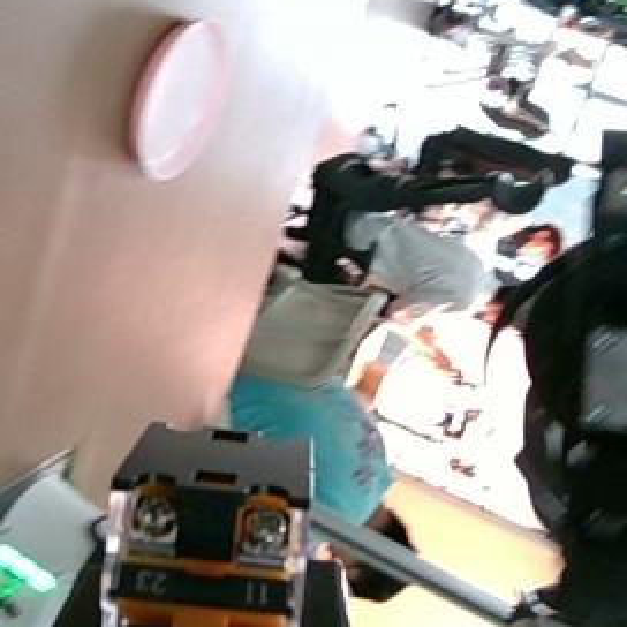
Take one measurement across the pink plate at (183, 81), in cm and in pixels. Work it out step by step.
Actual span ≈ 18.2 cm
Opposite edges: (147, 177), (210, 21)
Span in pixels = sqrt((210 - 147)^2 + (177 - 21)^2) = 168 px
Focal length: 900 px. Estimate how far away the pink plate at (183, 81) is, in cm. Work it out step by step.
Distance = focal length * actual span / span in pixels = 900 * 18.2 / 168 = 97.5 cm
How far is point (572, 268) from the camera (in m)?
0.296
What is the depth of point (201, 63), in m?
0.989
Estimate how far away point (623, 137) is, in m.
0.295
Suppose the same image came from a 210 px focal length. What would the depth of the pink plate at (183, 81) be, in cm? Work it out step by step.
Distance = focal length * actual span / span in pixels = 210 * 18.2 / 168 = 22.8 cm
